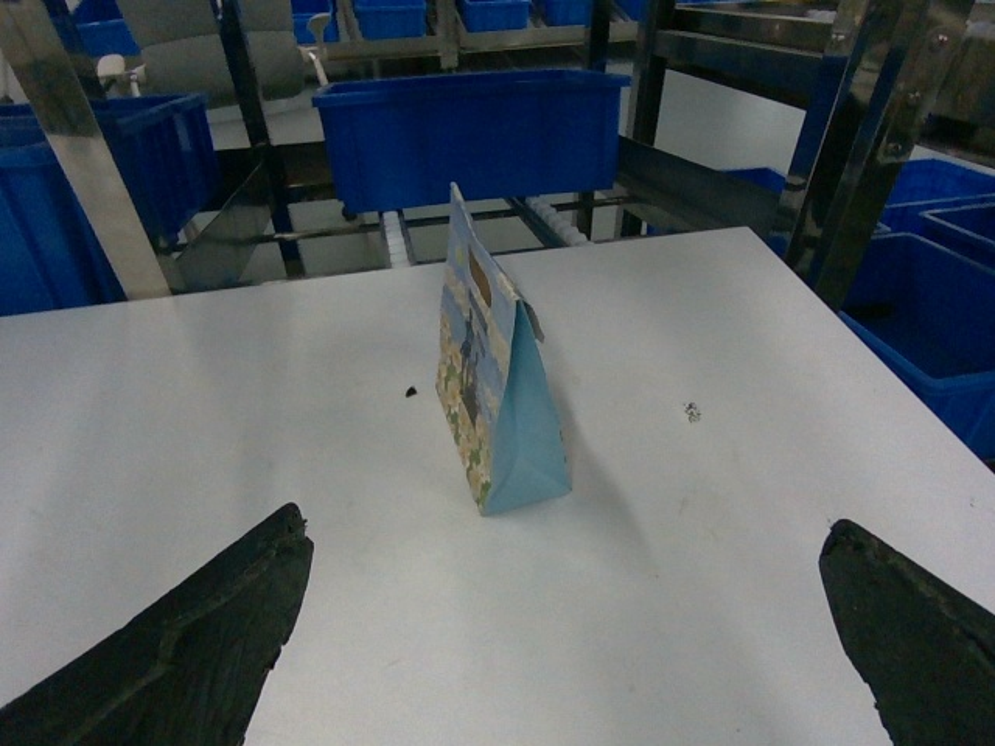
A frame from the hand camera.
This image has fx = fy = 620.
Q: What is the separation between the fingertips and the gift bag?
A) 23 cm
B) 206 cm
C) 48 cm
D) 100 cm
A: A
